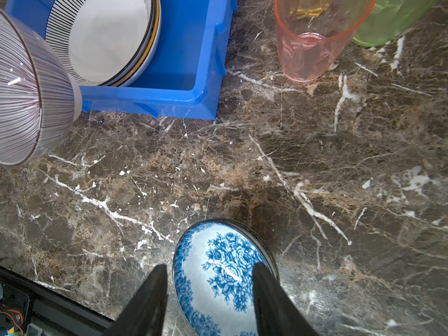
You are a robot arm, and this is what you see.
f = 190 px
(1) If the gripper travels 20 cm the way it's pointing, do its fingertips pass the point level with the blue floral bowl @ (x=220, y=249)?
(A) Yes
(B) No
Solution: A
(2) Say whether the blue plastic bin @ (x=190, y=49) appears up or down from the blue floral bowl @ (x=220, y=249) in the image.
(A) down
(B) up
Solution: B
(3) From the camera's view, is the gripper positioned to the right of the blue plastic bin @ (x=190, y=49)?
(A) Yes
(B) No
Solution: A
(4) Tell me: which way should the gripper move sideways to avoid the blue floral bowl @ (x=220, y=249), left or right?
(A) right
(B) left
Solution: B
